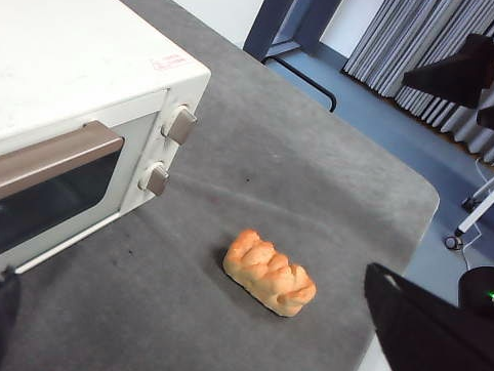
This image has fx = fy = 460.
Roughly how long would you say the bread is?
about 102 millimetres
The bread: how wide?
about 57 millimetres
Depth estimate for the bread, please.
about 497 millimetres
